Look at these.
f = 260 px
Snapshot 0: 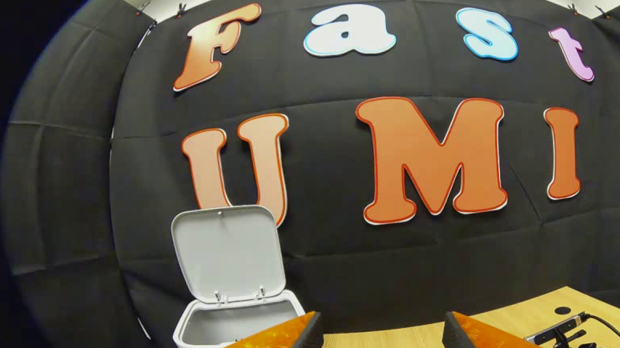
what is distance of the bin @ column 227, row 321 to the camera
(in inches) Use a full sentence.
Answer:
The photo places the bin @ column 227, row 321 at a depth of 18 inches.
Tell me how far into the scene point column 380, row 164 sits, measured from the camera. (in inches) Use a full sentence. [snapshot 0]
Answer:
In camera coordinates, point column 380, row 164 has a depth of 23 inches.
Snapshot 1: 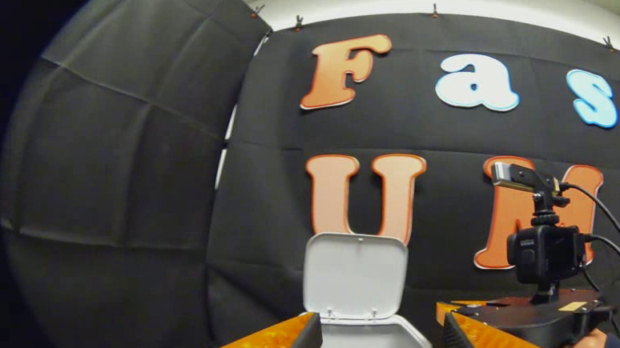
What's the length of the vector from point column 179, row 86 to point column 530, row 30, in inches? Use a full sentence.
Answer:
The distance from point column 179, row 86 to point column 530, row 30 is 49 inches.
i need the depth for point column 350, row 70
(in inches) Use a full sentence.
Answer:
Relative to the camera, point column 350, row 70 sits at a depth of 33 inches.
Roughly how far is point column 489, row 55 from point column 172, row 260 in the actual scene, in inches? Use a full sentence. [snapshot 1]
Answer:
The direct distance between point column 489, row 55 and point column 172, row 260 works out to 49 inches.
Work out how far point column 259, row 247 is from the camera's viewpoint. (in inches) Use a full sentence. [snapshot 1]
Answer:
In camera coordinates, point column 259, row 247 has a depth of 31 inches.
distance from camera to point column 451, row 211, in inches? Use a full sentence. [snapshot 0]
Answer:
From the lens, point column 451, row 211 is about 22 inches away.
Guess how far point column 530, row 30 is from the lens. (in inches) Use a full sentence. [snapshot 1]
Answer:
The estimated depth of point column 530, row 30 from the camera is 22 inches.
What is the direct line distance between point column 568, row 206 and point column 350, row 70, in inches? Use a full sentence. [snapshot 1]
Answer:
The straight-line distance between point column 568, row 206 and point column 350, row 70 is 33 inches.
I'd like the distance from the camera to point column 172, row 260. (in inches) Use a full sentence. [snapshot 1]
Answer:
The photo places point column 172, row 260 at a depth of 26 inches.
